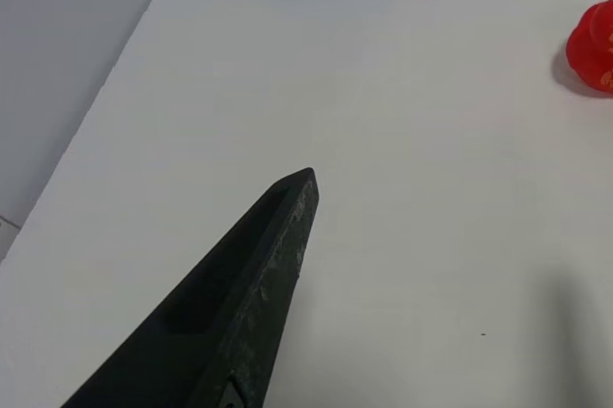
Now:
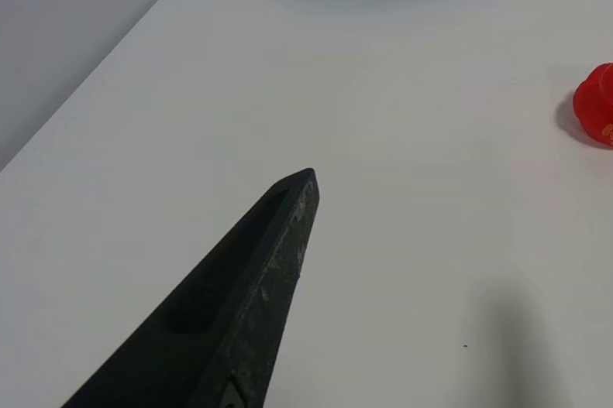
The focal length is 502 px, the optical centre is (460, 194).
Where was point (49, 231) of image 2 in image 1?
[76, 275]
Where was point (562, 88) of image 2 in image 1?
[555, 37]
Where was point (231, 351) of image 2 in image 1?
on the gripper
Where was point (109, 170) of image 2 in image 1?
[120, 206]
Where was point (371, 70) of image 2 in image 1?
[357, 55]
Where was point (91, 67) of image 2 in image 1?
[89, 102]
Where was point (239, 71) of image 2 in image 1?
[227, 80]
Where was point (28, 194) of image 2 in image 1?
[51, 242]
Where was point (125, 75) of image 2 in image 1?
[121, 104]
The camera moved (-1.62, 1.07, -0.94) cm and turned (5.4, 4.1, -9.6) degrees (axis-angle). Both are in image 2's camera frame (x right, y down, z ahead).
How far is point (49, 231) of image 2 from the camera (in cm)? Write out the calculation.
Match in image 1: (76, 275)
Lens distortion: small
With the camera's turn undone = (76, 275) rotated by (-5.4, -4.1, 9.6) degrees = (-4, 257)
Parallax in x = -4 - 49 = -53 px
Pixels from centre = -4 - 460 = -464 px
Depth = (focal length × move right - pixels from centre × move ahead) / parallax = (502 × (-1.62) - (-464) × (-0.94)) / (-53) = (-813.24 - 436.16) / (-53) = -1249.4 / (-53) = 23.6 cm
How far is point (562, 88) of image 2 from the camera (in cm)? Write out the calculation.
Match in image 1: (555, 37)
Lens distortion: small
With the camera's turn undone = (555, 37) rotated by (-5.4, -4.1, 9.6) degrees = (537, 103)
Parallax in x = 537 - 562 = -25 px
Pixels from centre = 537 - 460 = 77 px
Depth = (focal length × move right - pixels from centre × move ahead) / parallax = (502 × (-1.62) - 77 × (-0.94)) / (-25) = (-813.24 - (-72.38)) / (-25) = -740.86 / (-25) = 29.6 cm
